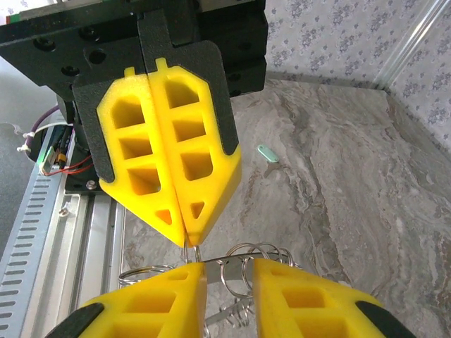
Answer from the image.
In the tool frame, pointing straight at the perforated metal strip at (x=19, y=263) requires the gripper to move down.
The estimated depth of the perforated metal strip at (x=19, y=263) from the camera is 31.1cm.
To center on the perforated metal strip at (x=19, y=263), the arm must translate left.
